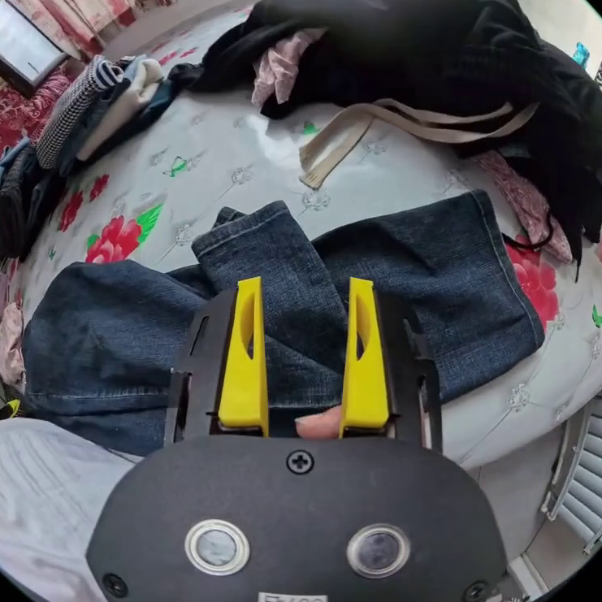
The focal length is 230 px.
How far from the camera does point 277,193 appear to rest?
32.3 centimetres

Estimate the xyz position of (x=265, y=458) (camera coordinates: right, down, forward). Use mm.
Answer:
(-8, 39, 48)

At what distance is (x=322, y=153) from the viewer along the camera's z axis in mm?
313

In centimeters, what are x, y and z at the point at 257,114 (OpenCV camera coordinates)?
(-8.8, -37.8, 36.4)

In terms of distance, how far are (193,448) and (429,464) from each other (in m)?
0.061

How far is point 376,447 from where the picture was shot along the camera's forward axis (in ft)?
0.164

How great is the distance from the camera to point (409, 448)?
0.049m

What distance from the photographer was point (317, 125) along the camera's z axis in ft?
1.082

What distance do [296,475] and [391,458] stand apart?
0.024 metres

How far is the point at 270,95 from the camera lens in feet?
0.995

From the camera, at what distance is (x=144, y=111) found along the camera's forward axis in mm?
406

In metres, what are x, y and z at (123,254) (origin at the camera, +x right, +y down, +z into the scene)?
(-0.364, -0.089, 0.374)

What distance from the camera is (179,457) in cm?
4.6

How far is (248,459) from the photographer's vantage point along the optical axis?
48mm
